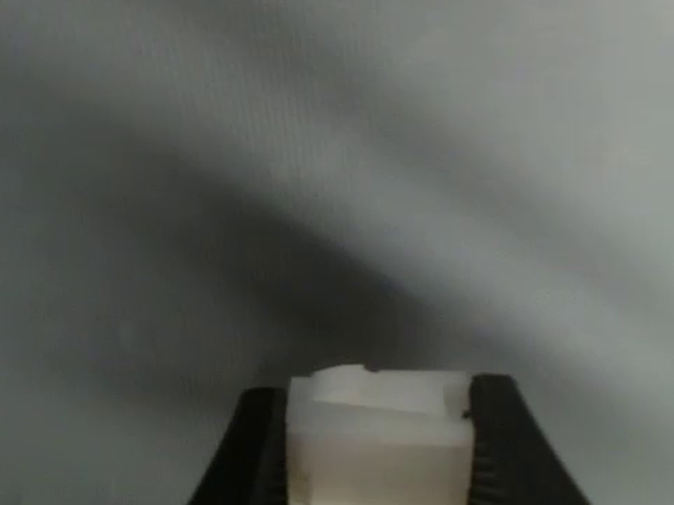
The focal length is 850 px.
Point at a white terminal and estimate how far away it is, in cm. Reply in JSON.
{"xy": [379, 442], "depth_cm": 10.5}
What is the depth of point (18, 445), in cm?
14.4
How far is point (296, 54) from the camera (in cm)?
11.0
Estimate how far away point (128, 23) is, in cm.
10.7
